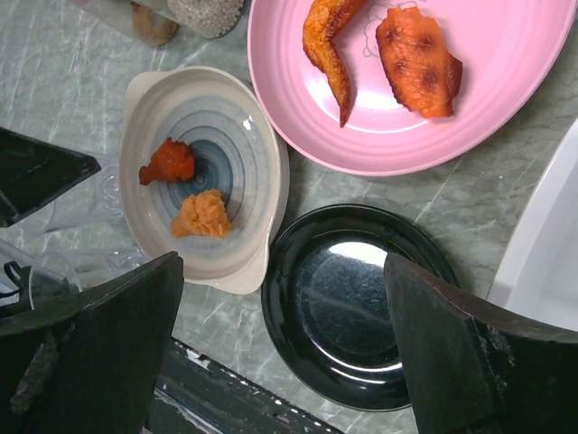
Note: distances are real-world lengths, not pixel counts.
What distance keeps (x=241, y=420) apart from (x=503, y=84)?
344mm

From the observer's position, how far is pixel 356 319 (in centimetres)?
26.5

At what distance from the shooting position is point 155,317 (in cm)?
11.9

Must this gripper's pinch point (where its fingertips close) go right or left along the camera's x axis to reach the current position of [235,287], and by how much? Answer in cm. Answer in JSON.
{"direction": "left", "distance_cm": 4.4}

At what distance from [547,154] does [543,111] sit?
0.025 m

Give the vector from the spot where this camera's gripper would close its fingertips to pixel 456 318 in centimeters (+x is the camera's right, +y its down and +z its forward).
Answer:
(4.2, 0.5, -6.8)

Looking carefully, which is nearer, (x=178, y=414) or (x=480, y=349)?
(x=480, y=349)

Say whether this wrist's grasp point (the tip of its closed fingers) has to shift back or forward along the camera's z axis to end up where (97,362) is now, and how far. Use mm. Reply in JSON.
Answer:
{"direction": "back", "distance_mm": 63}

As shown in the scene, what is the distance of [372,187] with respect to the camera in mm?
257

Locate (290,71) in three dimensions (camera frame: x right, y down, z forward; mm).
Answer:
(-4, -110, 273)

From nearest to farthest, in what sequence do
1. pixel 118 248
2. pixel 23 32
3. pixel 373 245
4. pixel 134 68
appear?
pixel 373 245, pixel 134 68, pixel 118 248, pixel 23 32

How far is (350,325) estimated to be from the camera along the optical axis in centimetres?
26.7

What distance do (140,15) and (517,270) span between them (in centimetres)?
33.6

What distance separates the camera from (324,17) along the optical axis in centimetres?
23.8

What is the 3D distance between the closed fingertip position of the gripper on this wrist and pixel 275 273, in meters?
0.132

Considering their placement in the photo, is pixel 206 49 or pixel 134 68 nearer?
pixel 206 49

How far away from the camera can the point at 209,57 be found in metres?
0.316

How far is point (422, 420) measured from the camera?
10.4 centimetres

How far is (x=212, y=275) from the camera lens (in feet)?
1.016

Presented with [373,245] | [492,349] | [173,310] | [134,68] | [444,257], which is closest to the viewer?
[492,349]

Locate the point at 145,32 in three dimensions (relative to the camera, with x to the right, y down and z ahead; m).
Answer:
(-0.136, -0.166, 0.319)

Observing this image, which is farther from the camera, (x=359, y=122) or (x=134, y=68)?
(x=134, y=68)

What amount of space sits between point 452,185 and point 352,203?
0.066 metres

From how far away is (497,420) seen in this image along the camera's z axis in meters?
0.068

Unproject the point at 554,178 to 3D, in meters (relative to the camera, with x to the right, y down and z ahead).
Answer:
(0.104, -0.015, 0.142)

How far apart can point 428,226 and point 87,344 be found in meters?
0.213

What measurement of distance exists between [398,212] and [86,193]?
363 millimetres
